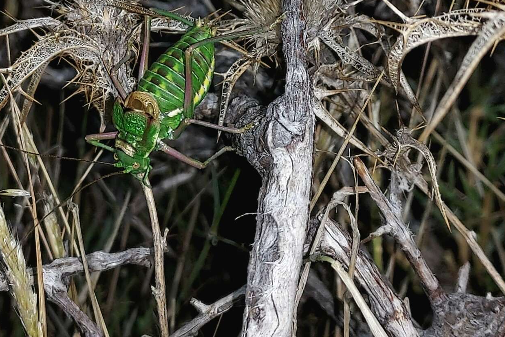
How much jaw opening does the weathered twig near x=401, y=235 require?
It's about 0.5 cm across.
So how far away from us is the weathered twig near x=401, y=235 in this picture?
About 23.9 cm.
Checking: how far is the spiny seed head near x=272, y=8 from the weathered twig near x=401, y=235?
They're about 8.1 cm apart.
